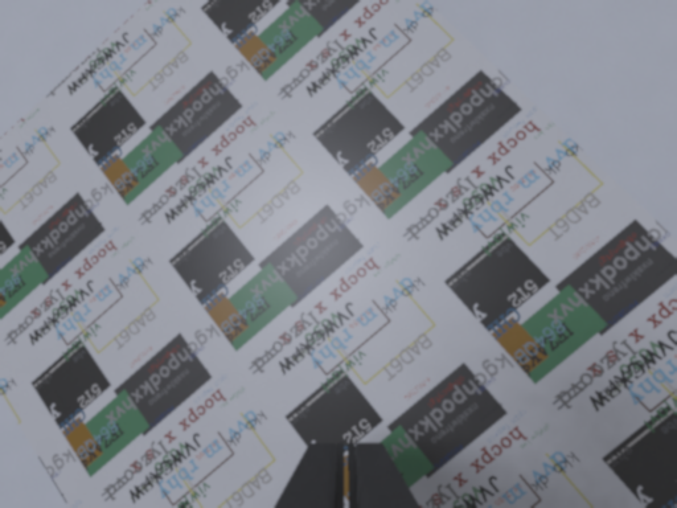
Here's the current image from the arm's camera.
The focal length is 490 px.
**Question:** dist the spot at pixel (x=405, y=462) to the spot at pixel (x=82, y=316)? Give it in mm. Roughly is fine.
**Answer:** Around 125 millimeters.

**Question:** dist the spot at pixel (x=200, y=37) to the spot at pixel (x=164, y=204)? Give it in mm. Roughly is fine.
**Answer:** Around 65 millimeters.

**Question:** dist the spot at pixel (x=645, y=423) to the spot at pixel (x=176, y=107)? Give it in mm. Roughly is fine.
**Answer:** Around 187 millimeters.

